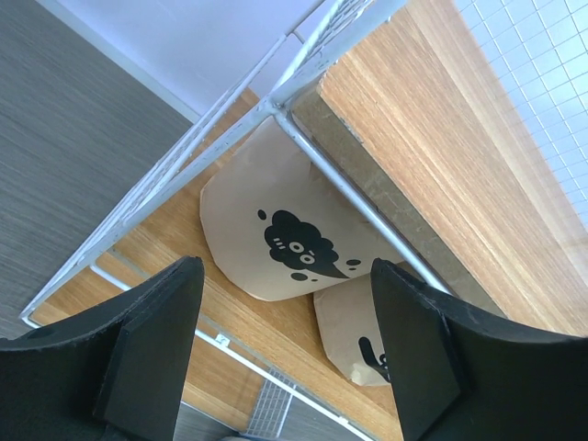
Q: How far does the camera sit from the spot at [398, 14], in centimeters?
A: 13.5 cm
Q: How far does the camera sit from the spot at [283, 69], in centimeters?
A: 50.0 cm
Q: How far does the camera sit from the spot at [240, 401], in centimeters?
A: 47.2 cm
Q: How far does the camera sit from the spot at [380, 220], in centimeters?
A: 10.3 cm
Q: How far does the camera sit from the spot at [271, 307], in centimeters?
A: 25.9 cm
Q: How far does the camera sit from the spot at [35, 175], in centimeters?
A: 40.3 cm
